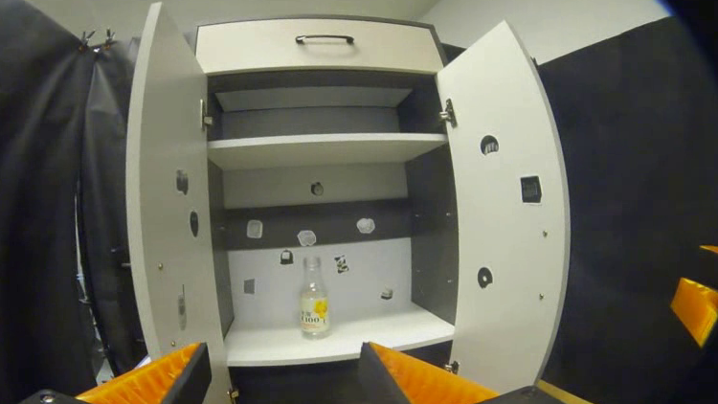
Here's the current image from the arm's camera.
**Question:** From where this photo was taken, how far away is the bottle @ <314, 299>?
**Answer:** About 0.561 meters from the camera.

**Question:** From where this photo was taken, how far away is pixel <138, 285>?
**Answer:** About 0.199 meters from the camera.

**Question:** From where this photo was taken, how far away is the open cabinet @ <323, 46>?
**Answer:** About 0.525 meters from the camera.

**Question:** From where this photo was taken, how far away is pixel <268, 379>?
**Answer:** About 0.637 meters from the camera.

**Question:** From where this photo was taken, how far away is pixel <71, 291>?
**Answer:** About 0.506 meters from the camera.

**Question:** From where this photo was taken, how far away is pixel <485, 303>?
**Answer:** About 0.466 meters from the camera.

